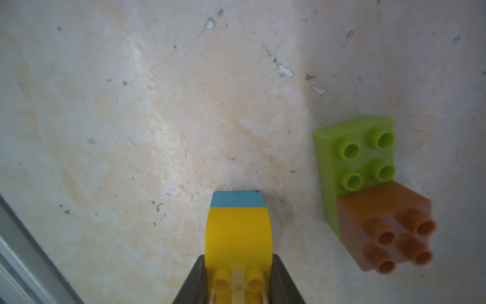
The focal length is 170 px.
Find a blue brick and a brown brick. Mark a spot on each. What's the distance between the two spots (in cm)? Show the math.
Blue brick: at (237, 199), depth ≈ 9.9 cm
Brown brick: at (389, 226), depth ≈ 7.5 cm
Offset across the image ≈ 6.7 cm
Depth offset = 9.9 - 7.5 = 2.4 cm
Distance = sqrt(offset across the image^2 + depth offset^2) = sqrt(6.7^2 + 2.4^2) = 7.1 cm
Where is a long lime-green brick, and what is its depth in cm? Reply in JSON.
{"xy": [353, 147], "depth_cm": 8.4}
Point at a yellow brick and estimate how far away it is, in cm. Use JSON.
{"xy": [238, 234], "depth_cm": 7.9}
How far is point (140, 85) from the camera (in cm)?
9.0
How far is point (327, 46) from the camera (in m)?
0.086
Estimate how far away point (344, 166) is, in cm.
8.7
